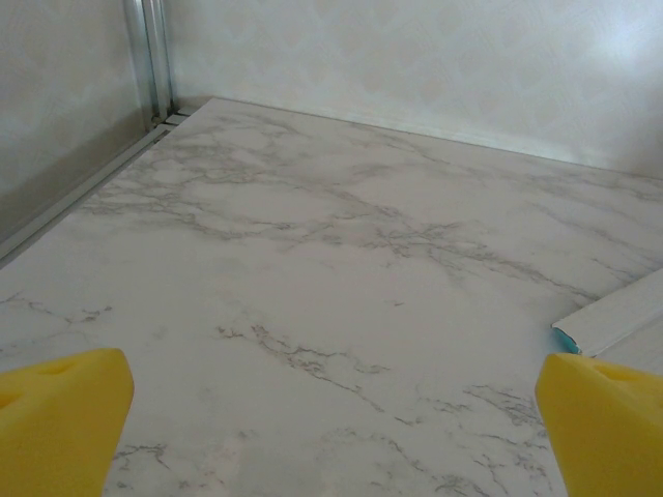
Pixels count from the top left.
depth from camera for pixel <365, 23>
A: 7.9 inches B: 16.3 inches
B
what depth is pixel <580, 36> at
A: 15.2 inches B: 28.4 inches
A
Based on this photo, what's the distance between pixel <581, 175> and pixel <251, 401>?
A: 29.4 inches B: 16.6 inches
B
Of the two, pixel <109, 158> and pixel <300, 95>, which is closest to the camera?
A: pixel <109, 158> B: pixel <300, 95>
A
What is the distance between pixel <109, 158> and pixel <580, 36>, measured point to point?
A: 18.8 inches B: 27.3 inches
A
